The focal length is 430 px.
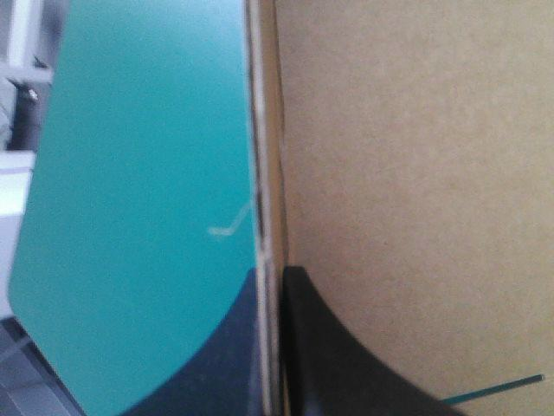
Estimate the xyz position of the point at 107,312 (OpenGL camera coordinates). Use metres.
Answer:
(-0.167, -0.127, -0.436)

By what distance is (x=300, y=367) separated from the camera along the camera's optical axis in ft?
0.243

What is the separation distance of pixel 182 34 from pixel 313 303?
0.307m

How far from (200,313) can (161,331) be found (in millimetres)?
55

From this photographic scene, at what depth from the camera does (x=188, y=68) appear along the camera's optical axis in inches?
13.75

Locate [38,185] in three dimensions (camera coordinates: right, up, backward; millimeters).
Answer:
(-261, 1, -480)

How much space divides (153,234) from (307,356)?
33.7 cm

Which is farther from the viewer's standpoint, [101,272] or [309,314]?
[101,272]

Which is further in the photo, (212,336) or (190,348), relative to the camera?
(190,348)

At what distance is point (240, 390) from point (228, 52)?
29.6cm

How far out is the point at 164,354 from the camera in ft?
1.304

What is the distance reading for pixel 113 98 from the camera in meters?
0.400

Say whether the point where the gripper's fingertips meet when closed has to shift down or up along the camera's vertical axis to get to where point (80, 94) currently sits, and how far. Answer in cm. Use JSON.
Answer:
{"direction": "up", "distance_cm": 12.2}

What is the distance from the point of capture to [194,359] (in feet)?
0.247

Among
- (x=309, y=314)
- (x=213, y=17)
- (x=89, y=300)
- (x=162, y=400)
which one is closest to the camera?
(x=162, y=400)

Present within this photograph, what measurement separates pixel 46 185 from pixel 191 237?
213 millimetres

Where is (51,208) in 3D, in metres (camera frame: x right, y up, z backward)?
(-0.242, -0.024, -0.471)

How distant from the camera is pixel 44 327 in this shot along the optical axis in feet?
1.637

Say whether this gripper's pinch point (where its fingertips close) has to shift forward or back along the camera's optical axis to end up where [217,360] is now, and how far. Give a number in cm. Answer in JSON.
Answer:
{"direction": "back", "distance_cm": 4.6}

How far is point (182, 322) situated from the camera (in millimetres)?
382

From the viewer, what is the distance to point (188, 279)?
374mm

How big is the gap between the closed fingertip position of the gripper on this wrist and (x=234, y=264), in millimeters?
228

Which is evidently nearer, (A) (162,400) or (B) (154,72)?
(A) (162,400)

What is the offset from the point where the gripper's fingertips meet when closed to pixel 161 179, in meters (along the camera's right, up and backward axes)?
(-0.101, 0.037, -0.259)

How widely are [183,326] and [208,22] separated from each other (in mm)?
258

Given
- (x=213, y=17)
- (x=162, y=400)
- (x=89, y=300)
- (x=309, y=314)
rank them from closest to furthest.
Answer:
1. (x=162, y=400)
2. (x=309, y=314)
3. (x=213, y=17)
4. (x=89, y=300)

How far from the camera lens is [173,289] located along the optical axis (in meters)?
0.384
